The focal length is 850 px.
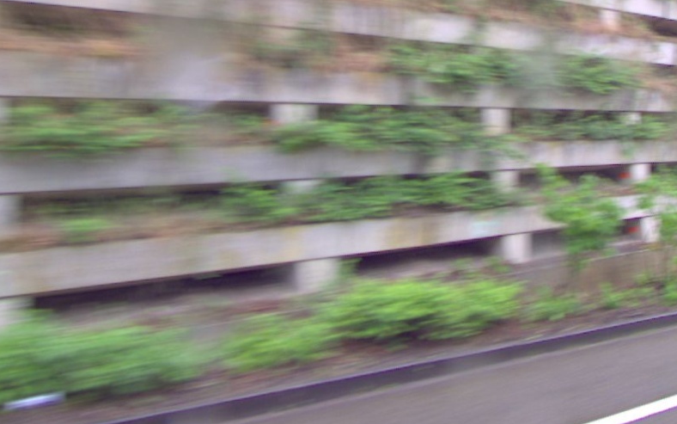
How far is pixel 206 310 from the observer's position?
601 centimetres

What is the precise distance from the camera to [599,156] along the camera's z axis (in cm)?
915

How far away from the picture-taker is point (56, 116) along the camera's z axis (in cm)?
562

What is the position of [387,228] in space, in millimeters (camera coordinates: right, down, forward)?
(412, 132, 7087)

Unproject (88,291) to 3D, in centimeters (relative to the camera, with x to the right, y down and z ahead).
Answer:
(-169, 52, 595)

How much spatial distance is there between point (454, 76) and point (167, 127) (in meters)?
2.88

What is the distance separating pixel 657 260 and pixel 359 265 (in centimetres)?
391

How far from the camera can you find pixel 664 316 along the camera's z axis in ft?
24.1

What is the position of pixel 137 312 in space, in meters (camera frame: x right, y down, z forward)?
(-1.35, 0.65, 5.90)

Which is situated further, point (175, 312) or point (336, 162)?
point (336, 162)

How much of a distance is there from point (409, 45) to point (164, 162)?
9.53 ft

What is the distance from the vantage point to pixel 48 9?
587 centimetres

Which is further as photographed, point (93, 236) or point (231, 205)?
point (231, 205)

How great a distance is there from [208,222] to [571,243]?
3.04 m

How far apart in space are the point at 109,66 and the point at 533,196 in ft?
14.1

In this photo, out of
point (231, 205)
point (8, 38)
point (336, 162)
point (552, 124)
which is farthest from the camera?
point (552, 124)

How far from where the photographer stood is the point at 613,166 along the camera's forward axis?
32.2 feet

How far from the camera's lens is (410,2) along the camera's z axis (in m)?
7.54

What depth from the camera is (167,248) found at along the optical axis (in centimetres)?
583

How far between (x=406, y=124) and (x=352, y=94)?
0.55 m

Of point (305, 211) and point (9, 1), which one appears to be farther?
point (305, 211)

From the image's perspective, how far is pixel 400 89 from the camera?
748 centimetres

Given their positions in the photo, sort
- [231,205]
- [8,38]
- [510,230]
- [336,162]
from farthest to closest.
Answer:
[510,230] → [336,162] → [231,205] → [8,38]
